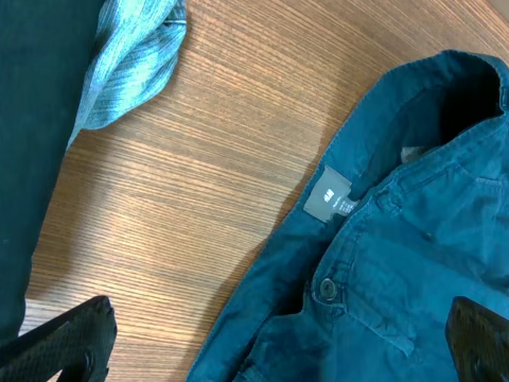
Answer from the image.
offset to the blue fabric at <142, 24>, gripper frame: Left 7 centimeters, up 7 centimeters and forward 12 centimeters
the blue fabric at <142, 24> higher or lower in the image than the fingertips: Higher
